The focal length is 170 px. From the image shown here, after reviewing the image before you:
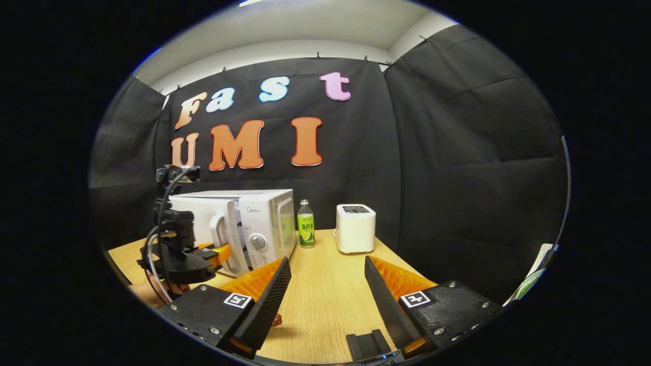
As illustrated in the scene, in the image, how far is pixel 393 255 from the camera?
44.8cm

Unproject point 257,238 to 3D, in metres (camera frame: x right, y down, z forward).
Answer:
(-0.164, 0.135, 0.336)

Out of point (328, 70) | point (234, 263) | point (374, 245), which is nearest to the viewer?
point (234, 263)

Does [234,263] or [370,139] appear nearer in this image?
[234,263]

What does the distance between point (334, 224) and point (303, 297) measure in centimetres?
54.4

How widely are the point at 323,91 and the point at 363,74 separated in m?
0.341

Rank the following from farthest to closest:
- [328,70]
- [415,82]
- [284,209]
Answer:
[328,70], [415,82], [284,209]

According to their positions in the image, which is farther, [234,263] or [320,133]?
[320,133]

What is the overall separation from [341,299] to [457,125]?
83.0 cm

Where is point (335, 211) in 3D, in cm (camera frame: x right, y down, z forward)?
(4.3, 13.9, 81.1)

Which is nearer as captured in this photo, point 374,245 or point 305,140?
point 374,245

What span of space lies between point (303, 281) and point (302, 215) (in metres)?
0.273

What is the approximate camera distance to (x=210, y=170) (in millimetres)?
741

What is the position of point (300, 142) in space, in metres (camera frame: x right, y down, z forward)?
(-0.136, -0.258, 0.786)

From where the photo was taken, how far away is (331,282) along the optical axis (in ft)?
1.116

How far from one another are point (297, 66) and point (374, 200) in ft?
3.515

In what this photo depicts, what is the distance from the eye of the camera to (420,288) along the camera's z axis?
78 millimetres

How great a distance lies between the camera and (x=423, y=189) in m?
0.695

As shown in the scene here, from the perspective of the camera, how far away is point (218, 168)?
0.745 metres

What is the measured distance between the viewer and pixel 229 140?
0.744 m

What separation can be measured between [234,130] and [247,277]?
2.975ft

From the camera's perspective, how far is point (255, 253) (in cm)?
34.2

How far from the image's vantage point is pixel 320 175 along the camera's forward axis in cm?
80.1
